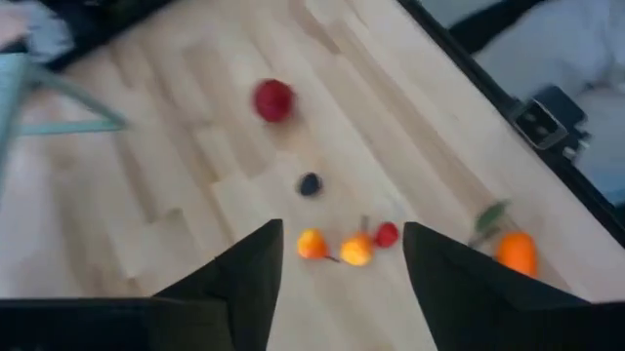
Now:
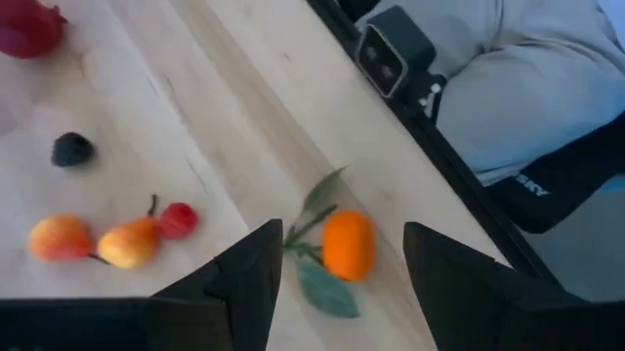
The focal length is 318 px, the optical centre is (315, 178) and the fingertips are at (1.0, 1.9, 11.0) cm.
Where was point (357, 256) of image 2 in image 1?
[528, 263]
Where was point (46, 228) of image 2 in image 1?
[309, 237]
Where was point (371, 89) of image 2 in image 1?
[521, 140]
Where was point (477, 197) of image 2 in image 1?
[614, 221]
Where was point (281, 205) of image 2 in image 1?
[458, 226]
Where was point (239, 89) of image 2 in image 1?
[419, 141]
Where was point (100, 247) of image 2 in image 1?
[339, 250]
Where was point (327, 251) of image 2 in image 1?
[505, 259]
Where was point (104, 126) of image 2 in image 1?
[326, 167]
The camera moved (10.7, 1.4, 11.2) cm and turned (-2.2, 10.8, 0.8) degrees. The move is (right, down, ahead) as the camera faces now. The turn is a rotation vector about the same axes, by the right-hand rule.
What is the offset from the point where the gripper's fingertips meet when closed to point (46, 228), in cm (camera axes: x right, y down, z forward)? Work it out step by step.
In image 1: (309, 237)
Lens distortion: small
With the camera's turn undone = (309, 237) rotated by (2.2, -10.8, -0.8) degrees = (249, 226)
Shift in x = 249 - 46 = 203 px
Pixels from centre = 249 - 315 = -66 px
Depth = (focal length * move right - pixels from centre * move ahead) / shift = (318 * 10.7 - (-66) * 11.2) / 203 = (3402.6 - (-739.2)) / 203 = 4141.8 / 203 = 20.4 cm
Right of the camera: about -17.5 cm
Down from the camera: about 3.3 cm
From the fingertips = (right, down, depth) - fingertips = (-17.5, 3.3, 20.4) - (1.0, 1.9, 11.0) = (-18.5, 1.4, 9.4) cm
Would the fingertips close on that exact spot? no
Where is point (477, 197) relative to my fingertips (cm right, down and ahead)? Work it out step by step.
In image 1: (614, 221)
Lens distortion: small, but the shift is too small to rely on once the turn is undone
Estimated depth: about 23.4 cm
Right of the camera = (x - centre x) * depth / focal length = (477 - 315) * 23.4 / 318 = 11.9 cm
Down from the camera = (y - centre y) * depth / focal length = (197 - 178) * 23.4 / 318 = 1.4 cm
From the fingertips = (right, down, depth) - fingertips = (11.9, 1.4, 23.4) - (1.0, 1.9, 11.0) = (10.9, -0.5, 12.4) cm
Would the fingertips close on that exact spot? no
